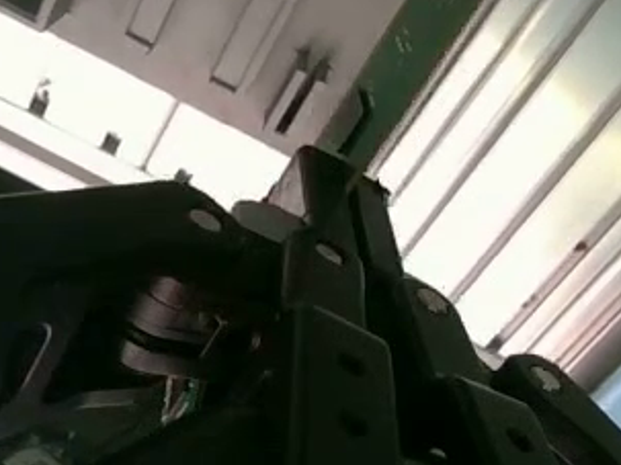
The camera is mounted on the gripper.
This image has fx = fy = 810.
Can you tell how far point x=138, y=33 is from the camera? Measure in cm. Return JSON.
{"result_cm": 36}
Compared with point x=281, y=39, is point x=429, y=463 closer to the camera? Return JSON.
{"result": true}
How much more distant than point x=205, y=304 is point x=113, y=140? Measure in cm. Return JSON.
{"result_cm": 30}
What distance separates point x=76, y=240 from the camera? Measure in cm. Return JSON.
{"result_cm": 10}
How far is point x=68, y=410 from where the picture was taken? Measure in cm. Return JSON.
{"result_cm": 10}
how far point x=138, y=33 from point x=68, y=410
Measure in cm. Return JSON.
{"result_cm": 29}
